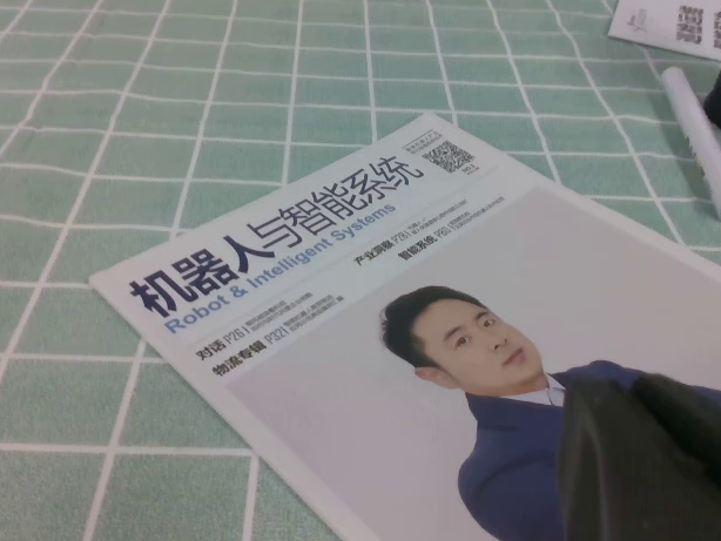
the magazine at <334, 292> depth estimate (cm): 30.2
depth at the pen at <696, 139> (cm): 39.0
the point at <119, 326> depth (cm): 28.0
